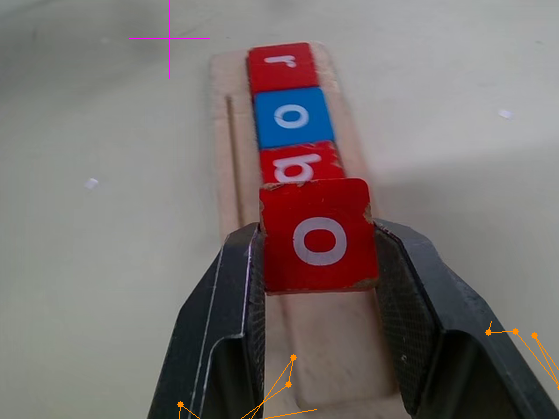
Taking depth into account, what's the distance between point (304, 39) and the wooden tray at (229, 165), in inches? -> approx 3.5 inches
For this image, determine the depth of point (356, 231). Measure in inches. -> I'd say 3.7 inches.
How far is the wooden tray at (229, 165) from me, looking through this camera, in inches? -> Somewhere near 5.6 inches.
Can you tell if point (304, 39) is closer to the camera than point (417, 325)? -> no
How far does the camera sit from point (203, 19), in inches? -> 7.6 inches.
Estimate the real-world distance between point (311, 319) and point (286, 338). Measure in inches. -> Roughly 0.4 inches.
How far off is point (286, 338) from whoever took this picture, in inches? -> 4.4 inches, roughly.
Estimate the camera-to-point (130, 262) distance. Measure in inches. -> That's 5.1 inches.
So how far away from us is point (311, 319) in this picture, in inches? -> About 4.6 inches from the camera.
